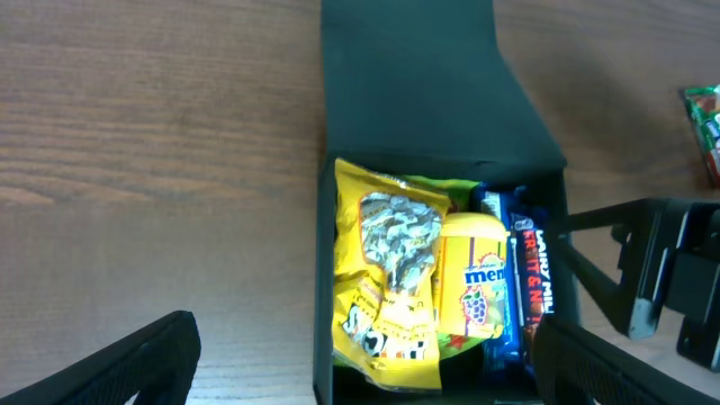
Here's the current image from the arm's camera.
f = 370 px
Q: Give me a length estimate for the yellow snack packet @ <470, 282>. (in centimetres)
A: 9.2
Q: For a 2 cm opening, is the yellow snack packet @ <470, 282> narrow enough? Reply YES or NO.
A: NO
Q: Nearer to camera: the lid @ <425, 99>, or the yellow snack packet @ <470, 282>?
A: yellow snack packet
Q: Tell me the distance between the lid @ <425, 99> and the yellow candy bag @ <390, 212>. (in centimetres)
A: 11.4
